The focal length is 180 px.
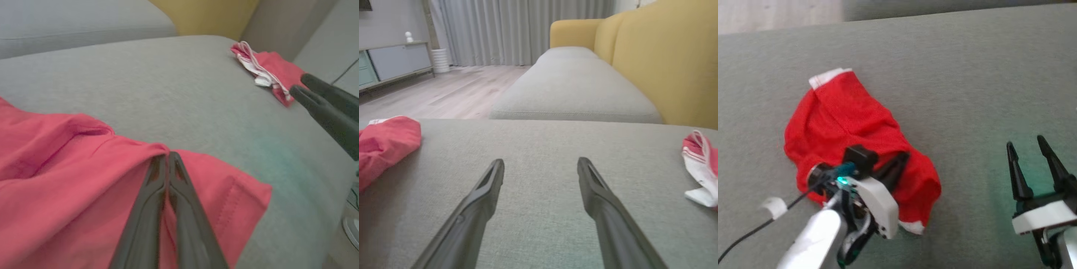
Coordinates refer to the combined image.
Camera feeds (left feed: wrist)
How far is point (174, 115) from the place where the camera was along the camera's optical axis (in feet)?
0.882

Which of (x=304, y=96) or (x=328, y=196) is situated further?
(x=328, y=196)

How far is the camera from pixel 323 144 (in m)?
0.346

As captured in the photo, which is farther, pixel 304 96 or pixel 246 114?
pixel 246 114

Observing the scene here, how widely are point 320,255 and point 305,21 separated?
77.3cm

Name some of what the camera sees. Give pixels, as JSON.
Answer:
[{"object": "red garment", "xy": [39, 175]}]

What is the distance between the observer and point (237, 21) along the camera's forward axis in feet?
2.561

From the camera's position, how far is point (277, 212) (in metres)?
0.227

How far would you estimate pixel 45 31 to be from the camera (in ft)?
1.372

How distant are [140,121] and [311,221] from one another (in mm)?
258

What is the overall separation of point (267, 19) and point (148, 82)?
0.700 metres

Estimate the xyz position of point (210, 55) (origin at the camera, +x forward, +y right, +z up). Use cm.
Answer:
(44.8, 7.4, 18.9)

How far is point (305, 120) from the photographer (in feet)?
1.222

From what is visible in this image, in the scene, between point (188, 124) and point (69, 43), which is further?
point (69, 43)

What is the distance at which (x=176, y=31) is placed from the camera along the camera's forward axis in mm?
697

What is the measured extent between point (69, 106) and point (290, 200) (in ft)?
1.050

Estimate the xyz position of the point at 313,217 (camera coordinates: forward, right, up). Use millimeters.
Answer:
(241, 178, -110)

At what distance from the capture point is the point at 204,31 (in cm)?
70.4
